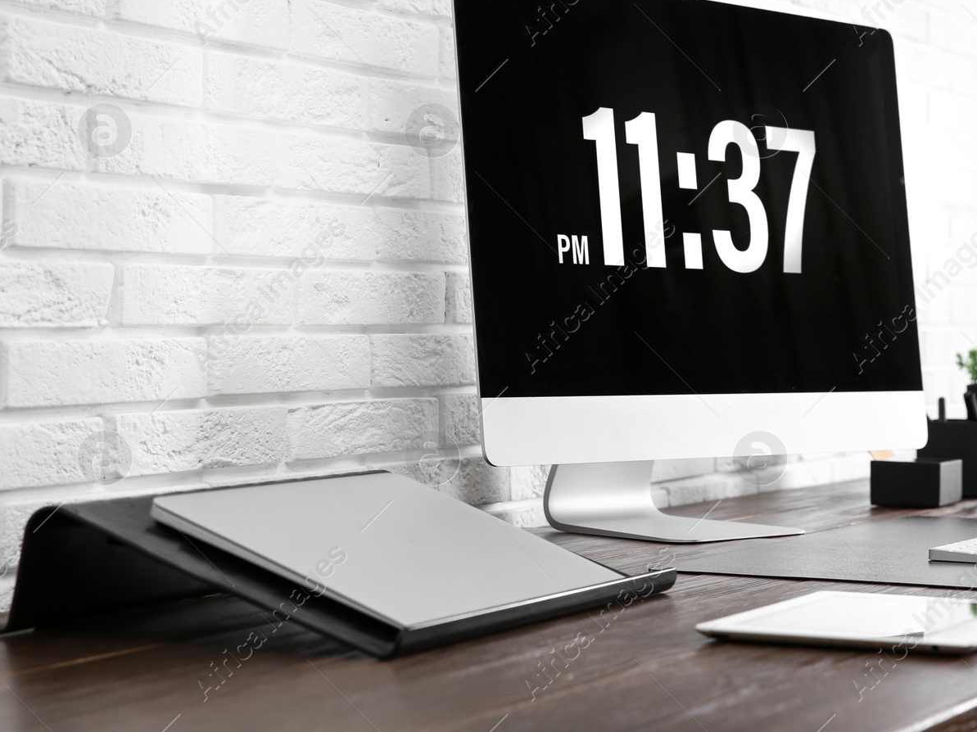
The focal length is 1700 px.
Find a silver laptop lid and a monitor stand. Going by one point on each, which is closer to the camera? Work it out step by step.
Silver laptop lid: pixel (384, 544), depth ≈ 117.7 cm
Monitor stand: pixel (631, 507), depth ≈ 157.2 cm
Comparison: 117.7 < 157.2
Closer to the camera: silver laptop lid
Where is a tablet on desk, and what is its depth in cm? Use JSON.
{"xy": [883, 621], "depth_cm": 111.1}
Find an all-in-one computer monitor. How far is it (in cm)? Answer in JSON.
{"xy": [680, 240], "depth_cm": 154.8}
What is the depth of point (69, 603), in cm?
116.9
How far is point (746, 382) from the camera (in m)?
1.55
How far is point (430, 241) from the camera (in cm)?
159.8
